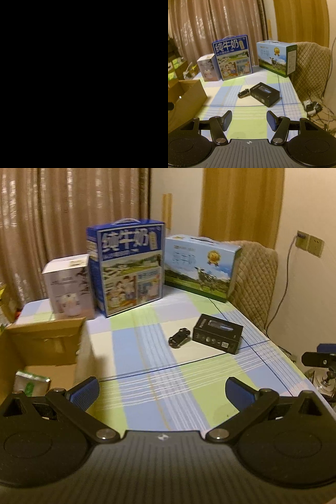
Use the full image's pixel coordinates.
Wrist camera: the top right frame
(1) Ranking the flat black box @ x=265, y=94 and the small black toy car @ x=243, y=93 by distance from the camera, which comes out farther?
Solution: small black toy car
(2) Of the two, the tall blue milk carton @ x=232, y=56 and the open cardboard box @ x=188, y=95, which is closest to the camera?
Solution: open cardboard box
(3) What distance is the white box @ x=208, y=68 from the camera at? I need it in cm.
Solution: 62.7
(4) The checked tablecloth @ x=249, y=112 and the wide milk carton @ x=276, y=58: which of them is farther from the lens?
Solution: wide milk carton
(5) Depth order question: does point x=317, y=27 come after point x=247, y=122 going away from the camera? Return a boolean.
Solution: True
